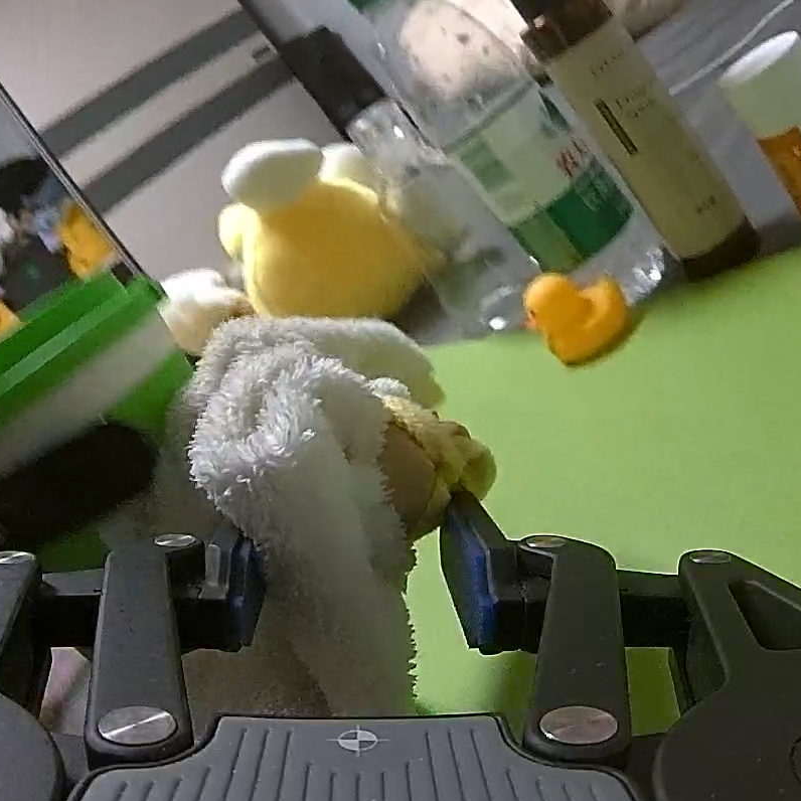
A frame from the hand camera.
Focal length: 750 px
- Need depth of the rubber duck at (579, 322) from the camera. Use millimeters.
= 344
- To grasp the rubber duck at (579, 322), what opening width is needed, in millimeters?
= 46
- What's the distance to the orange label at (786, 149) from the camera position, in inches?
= 10.6
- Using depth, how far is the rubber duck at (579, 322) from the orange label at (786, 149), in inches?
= 5.0
